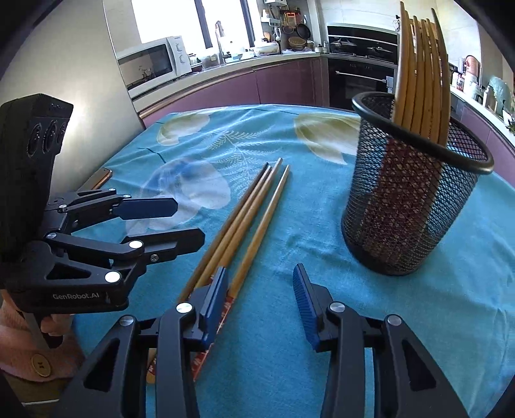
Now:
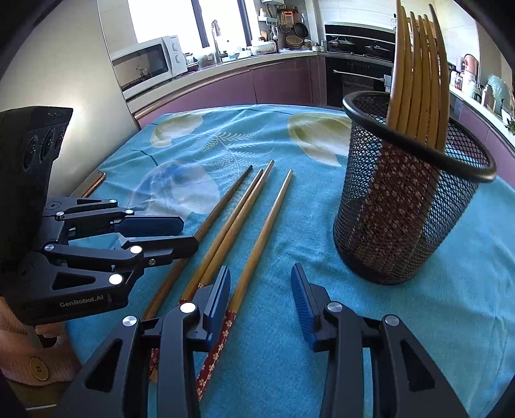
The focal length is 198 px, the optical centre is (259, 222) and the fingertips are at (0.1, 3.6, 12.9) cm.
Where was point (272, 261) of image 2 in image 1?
[283, 254]
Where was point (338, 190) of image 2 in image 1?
[345, 187]
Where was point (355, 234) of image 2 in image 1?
[364, 226]
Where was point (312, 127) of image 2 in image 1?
[318, 126]
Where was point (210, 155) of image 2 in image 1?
[219, 152]
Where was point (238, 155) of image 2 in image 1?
[246, 153]
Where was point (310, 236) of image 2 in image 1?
[320, 230]
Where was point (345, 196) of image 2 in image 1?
[354, 190]
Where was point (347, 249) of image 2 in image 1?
[355, 242]
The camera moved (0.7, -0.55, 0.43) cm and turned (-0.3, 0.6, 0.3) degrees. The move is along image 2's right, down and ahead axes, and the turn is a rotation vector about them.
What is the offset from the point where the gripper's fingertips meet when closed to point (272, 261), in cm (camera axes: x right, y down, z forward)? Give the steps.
In image 1: (283, 254)
Lens distortion: small
Without the rotation = (283, 254) rotated by (0.3, -0.6, -0.3) degrees = (281, 253)
Parallax in x = 281 - 272 = 9 px, too small to triangulate
Depth by eye ~ 13.6 cm
Right of the camera = (x - centre x) * depth / focal length = (272 - 259) * 13.6 / 198 = 0.9 cm
Down from the camera = (y - centre y) * depth / focal length = (261 - 222) * 13.6 / 198 = 2.7 cm
Offset = (right, down, depth) - fingertips = (0.9, 2.7, 13.6) - (0.1, 3.6, 12.9) = (0.8, -0.9, 0.7) cm
If I closed now, would that point be between the fingertips? maybe
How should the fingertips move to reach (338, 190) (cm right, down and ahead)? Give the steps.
In image 1: (345, 187)
Lens distortion: small
Without the rotation = (345, 187) rotated by (0.3, -0.6, -0.3) degrees = (342, 186)
Parallax in x = 342 - 338 = 4 px, too small to triangulate
Depth by eye ~ 16.9 cm
Right of the camera ~ 7.2 cm
Down from the camera ~ -2.9 cm
Offset = (right, down, depth) - fingertips = (7.2, -2.9, 16.9) - (0.1, 3.6, 12.9) = (7.1, -6.5, 4.0) cm
If I closed now, would that point be between the fingertips? no
